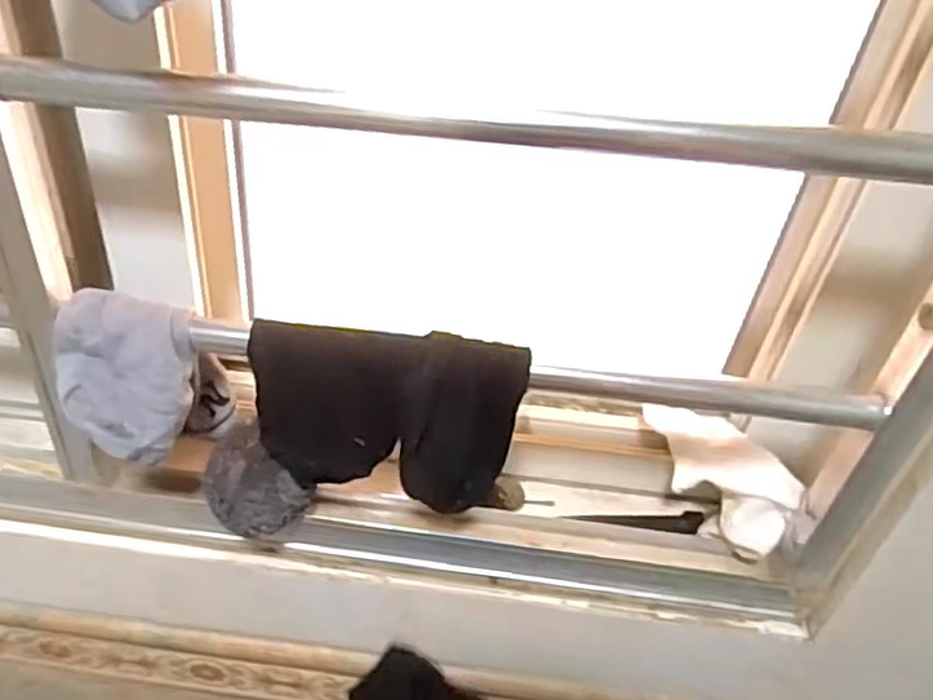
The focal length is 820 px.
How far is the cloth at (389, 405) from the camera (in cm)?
43.4
